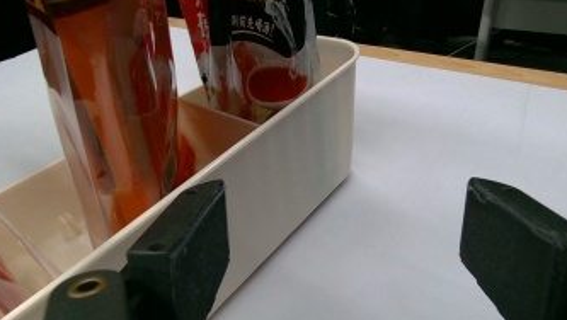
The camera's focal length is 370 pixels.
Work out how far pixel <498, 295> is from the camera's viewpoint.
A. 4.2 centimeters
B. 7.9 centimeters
B. 7.9 centimeters
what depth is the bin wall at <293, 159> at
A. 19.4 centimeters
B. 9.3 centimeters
A. 19.4 centimeters
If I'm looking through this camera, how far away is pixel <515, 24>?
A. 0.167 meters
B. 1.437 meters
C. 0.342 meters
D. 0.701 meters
B. 1.437 meters
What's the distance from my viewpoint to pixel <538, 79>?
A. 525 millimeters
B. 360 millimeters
B. 360 millimeters
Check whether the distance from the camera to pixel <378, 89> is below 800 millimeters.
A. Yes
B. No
A. Yes
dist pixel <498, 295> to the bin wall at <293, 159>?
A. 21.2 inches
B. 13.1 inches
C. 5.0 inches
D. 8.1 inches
C. 5.0 inches
